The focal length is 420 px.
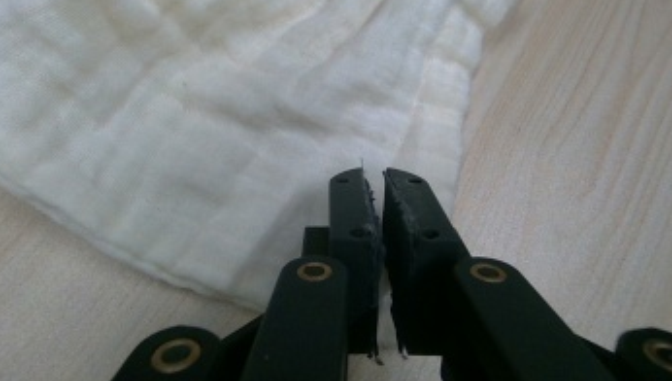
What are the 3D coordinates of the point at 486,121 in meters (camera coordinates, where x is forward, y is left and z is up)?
(0.131, -0.047, 0.022)

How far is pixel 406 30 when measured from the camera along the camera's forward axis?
11.8 centimetres

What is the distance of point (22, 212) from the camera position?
104 millimetres

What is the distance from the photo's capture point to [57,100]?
0.305ft

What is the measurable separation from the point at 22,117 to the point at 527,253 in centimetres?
13.0

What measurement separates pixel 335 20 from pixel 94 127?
0.075m

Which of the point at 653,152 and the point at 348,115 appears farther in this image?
the point at 653,152

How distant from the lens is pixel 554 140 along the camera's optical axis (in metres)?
0.133

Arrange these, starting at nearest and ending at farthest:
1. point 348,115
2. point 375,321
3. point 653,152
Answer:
1. point 375,321
2. point 348,115
3. point 653,152

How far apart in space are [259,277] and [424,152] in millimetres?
53

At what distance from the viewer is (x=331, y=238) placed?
0.249 ft

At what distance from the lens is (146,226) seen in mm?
107

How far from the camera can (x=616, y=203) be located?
0.129m

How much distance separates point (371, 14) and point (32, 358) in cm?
12.6

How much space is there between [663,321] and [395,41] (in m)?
0.111

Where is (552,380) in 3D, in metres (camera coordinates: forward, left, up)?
(0.048, -0.025, -0.022)

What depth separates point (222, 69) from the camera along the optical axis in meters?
0.121

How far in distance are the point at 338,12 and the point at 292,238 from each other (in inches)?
3.06

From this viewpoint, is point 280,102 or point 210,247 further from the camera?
point 280,102

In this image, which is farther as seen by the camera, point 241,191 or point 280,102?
point 280,102

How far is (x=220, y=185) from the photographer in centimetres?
9.8

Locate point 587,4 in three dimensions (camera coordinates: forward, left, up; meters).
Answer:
(0.152, -0.093, 0.068)

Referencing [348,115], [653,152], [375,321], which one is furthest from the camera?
[653,152]
